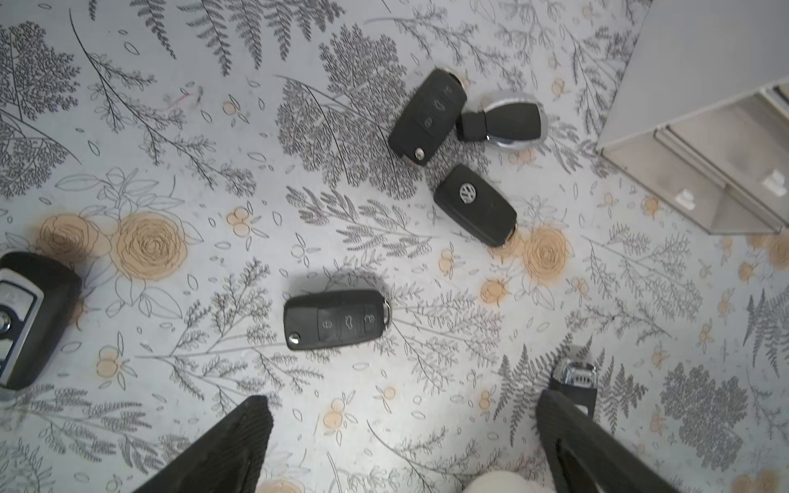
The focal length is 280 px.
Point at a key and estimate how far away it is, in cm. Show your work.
Pixel: (337, 319)
Opposite edges: (334, 290), (339, 346)
Size in the image = √((339 - 334)² + (346 - 290)²) = 56 px
Real size ≈ 3.4 cm
Depth = focal length × real size / size in the image = 280 × 3.4 / 56 = 17.0 cm
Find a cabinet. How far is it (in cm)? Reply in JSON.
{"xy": [704, 128], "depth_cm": 18.0}
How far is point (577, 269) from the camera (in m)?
0.238
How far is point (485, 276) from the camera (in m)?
0.219
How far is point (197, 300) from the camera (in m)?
0.175
